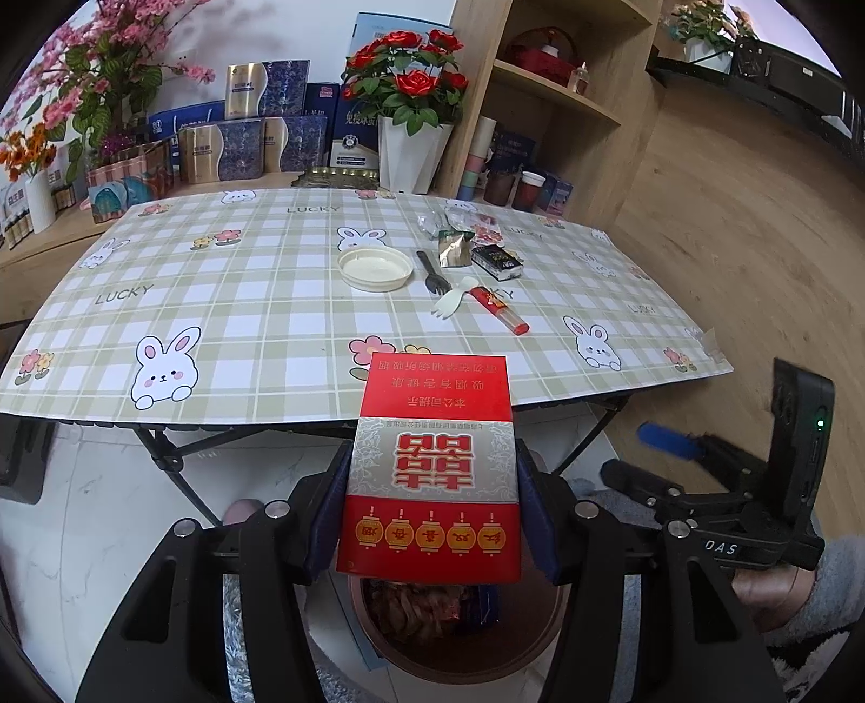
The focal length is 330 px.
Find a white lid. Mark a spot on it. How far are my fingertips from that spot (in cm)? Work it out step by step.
Where the fingertips would meet: pixel (429, 446), depth: about 13.1 cm
White lid: pixel (374, 268), depth: about 39.5 cm
Forward = object depth - fingertip depth = 39.5 - 13.1 = 26.4 cm
Right of the fingertips: about -6.8 cm
Down from the fingertips: about -14.6 cm
Total distance = sqrt(forward^2 + right^2 + down^2) = sqrt(26.4^2 + (-6.8)^2 + (-14.6)^2) = 30.9 cm
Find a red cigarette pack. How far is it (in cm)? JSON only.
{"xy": [433, 460], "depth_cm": 10.7}
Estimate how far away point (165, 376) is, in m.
0.220
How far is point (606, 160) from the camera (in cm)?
70.9
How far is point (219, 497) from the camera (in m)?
0.575
